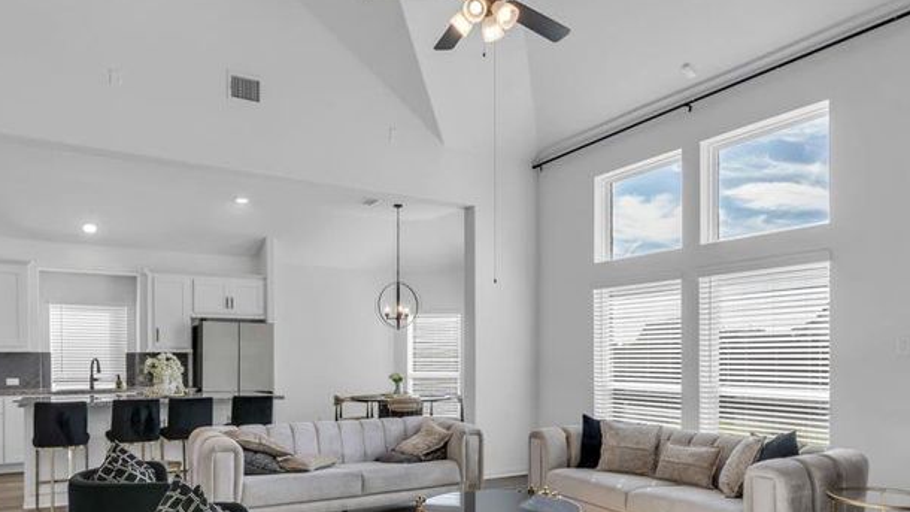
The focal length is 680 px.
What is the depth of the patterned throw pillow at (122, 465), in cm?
345.9
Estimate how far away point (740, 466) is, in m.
4.35
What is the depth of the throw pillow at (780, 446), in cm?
424.2
